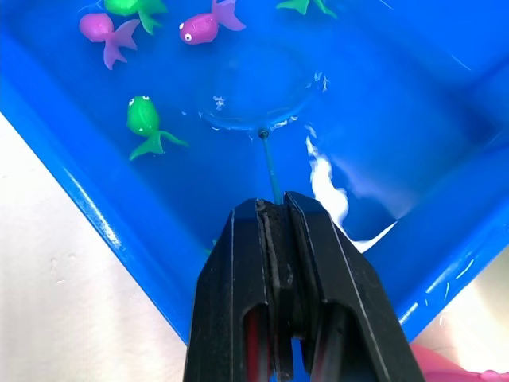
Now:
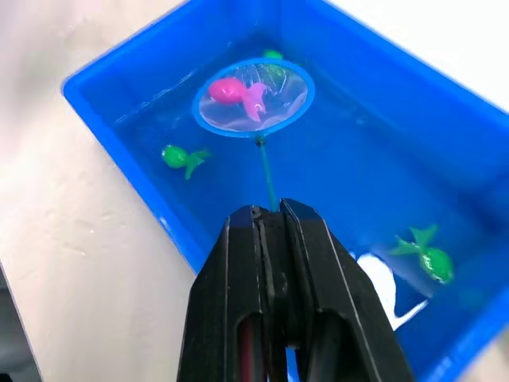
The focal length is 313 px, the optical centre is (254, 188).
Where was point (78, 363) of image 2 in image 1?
out of view
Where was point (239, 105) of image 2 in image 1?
moved
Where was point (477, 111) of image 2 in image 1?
out of view
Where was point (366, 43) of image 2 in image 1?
out of view
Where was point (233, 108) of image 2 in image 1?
moved
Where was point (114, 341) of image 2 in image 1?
[33, 300]
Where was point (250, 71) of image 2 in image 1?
out of view
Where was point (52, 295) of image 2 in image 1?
out of view
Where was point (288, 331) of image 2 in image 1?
on the gripper
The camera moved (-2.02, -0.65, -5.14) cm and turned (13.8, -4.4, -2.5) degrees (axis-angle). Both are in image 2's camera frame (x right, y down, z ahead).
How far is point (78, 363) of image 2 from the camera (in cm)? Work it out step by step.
Match in image 1: out of view, so can't triangulate
Depth ≈ 22.2 cm
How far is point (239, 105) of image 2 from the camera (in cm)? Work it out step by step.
Match in image 1: it moved, so can't triangulate
Depth ≈ 19.3 cm
